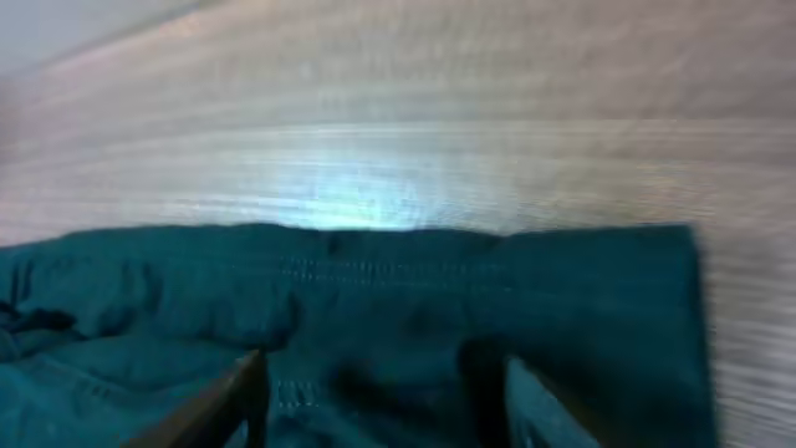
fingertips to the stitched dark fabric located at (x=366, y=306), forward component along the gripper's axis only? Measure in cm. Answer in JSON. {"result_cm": 5.6}
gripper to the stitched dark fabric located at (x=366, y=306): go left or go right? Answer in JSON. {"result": "left"}
